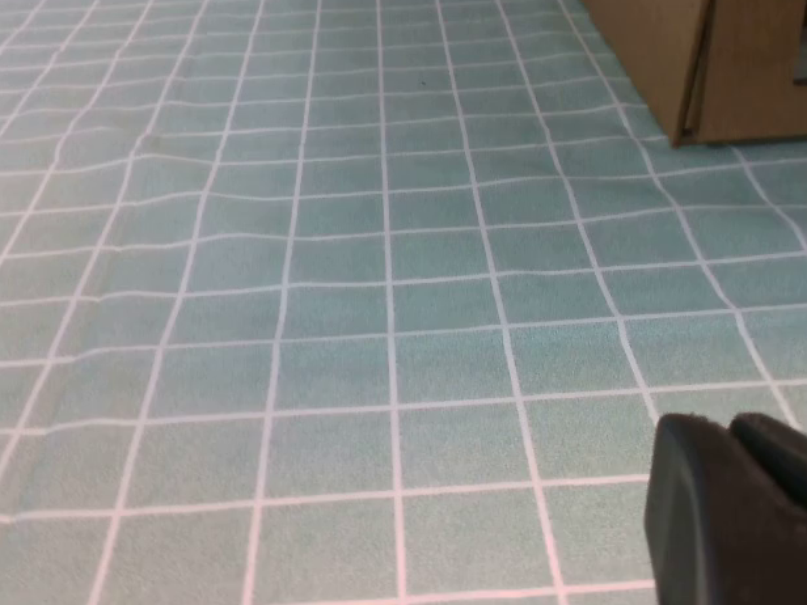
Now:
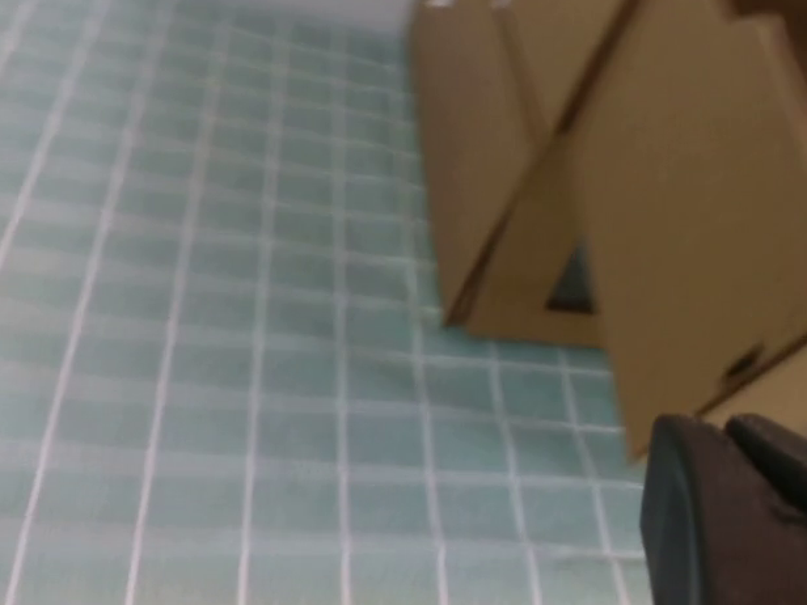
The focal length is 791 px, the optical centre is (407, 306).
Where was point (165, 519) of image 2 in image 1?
[415, 325]
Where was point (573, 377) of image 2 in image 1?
out of view
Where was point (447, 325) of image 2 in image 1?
[677, 145]
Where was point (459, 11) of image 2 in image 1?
out of view
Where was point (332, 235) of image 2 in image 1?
[527, 101]
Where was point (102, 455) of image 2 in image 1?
[341, 285]
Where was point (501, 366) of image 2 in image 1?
[754, 166]
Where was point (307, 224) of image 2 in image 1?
[499, 99]
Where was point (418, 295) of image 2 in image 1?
[635, 128]
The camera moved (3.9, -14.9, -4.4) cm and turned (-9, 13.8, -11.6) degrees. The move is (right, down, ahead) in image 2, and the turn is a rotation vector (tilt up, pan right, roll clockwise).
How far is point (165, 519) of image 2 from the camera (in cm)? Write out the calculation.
Same point in image 1: (415, 325)
Lens distortion: small
Corrected for the turn = (415, 325) rotated by (9, -13.8, 11.6) degrees = (230, 181)
Parallax in y = 181 - 519 = -338 px
Pixels from centre = 181 - 306 = -125 px
Depth = (focal length × move down - pixels from centre × move ahead) / parallax = (791 × (-14.9) - (-125) × (-4.4)) / (-338) = (-11785.9 - 550) / (-338) = -12335.9 / (-338) = 36.5 cm
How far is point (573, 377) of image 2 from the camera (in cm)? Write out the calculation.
Same point in image 1: out of view, so can't triangulate
Depth by eye ≈ 48.7 cm
